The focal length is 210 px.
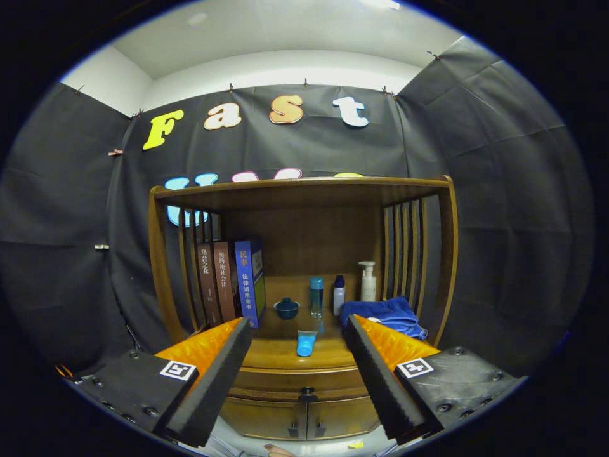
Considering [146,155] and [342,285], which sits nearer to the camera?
[342,285]

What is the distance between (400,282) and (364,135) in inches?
38.12

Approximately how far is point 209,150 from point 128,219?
726 millimetres

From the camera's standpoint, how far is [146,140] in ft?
3.372

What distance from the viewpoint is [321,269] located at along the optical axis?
64.1 centimetres

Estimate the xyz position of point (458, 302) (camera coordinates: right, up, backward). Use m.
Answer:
(0.700, -0.368, -0.686)

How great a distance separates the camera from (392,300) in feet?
1.510

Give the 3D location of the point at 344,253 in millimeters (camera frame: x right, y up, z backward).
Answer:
(128, -90, -646)

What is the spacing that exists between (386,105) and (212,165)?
1206 mm

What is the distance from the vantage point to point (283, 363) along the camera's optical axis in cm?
32.5

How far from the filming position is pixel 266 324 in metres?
0.508

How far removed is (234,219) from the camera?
0.641 m

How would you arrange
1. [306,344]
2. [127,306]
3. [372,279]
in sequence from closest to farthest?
[306,344] < [372,279] < [127,306]

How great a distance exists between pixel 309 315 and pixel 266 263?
229mm

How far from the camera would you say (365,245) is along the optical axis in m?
0.649

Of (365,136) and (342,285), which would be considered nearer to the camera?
(342,285)

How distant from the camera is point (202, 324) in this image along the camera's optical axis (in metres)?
0.456

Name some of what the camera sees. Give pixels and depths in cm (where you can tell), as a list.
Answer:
- small dark lidded cup (287, 308): 53.5 cm
- small dark knob (306, 394)
- countertop (273, 352): 36.8 cm
- small white bottle (339, 295): 54.1 cm
- pump bottle (368, 282): 54.4 cm
- blue tube (306, 343): 39.5 cm
